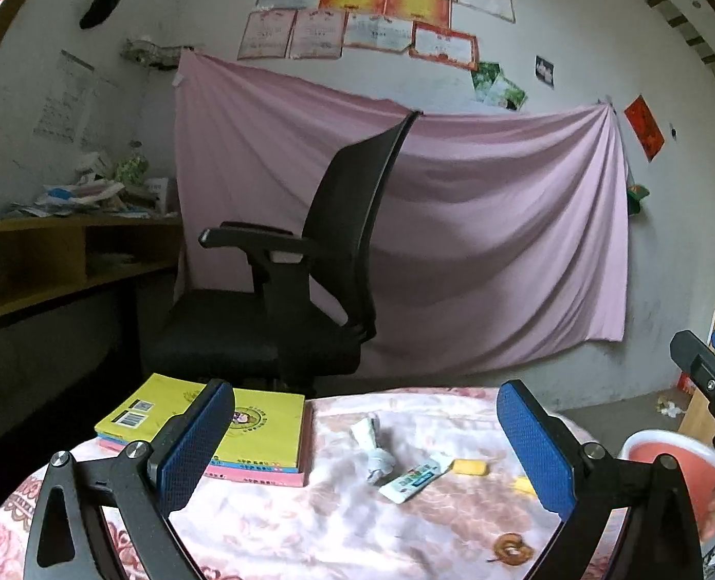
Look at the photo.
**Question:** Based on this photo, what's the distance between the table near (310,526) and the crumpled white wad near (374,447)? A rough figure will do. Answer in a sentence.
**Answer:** Measured in 3D, the distance from the table near (310,526) to the crumpled white wad near (374,447) is 10 centimeters.

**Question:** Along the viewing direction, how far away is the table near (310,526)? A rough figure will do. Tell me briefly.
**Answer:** The depth of the table near (310,526) is 17 centimeters.

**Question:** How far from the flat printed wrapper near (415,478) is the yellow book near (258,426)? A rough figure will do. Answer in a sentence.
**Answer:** A straight line from the yellow book near (258,426) to the flat printed wrapper near (415,478) would be 15 centimeters long.

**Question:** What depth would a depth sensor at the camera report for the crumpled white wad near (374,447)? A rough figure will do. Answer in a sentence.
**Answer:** Seen from the camera, the crumpled white wad near (374,447) lies at a depth of 26 centimeters.

